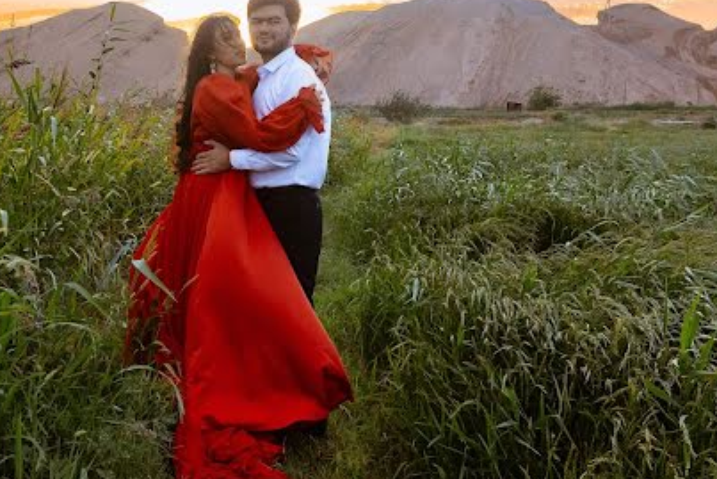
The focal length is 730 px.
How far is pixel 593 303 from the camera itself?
3.75 meters

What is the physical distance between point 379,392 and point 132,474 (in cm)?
172

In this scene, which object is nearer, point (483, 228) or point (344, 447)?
point (344, 447)

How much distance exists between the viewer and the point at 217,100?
3.95m

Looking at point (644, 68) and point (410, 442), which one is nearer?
point (410, 442)

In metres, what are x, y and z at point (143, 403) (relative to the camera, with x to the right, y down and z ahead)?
(-1.13, 0.84, 3.79)

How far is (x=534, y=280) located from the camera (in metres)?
4.18

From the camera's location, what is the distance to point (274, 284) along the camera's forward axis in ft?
13.2

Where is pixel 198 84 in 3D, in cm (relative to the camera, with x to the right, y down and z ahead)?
(-95, -91, 415)

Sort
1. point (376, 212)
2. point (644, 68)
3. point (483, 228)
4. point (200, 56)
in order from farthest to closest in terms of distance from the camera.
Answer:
point (644, 68)
point (376, 212)
point (483, 228)
point (200, 56)

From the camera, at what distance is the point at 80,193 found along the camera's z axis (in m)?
4.99

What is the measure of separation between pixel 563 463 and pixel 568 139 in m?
16.9

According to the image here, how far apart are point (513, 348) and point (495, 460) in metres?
0.49

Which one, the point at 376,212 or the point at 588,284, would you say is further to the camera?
the point at 376,212

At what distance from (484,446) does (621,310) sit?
0.86 metres

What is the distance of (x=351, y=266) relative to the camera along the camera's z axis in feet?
25.5

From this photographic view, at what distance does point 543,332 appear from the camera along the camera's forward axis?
3.55m

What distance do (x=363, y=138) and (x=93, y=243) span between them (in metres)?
13.3

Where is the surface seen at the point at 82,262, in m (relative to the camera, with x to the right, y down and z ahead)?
(-1.69, 0.15, 4.28)

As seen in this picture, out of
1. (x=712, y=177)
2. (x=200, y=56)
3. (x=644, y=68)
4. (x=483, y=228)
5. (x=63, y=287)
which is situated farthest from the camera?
(x=644, y=68)

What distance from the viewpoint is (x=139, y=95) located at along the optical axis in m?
9.05

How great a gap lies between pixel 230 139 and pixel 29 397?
1769mm

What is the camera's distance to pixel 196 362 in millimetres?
3821
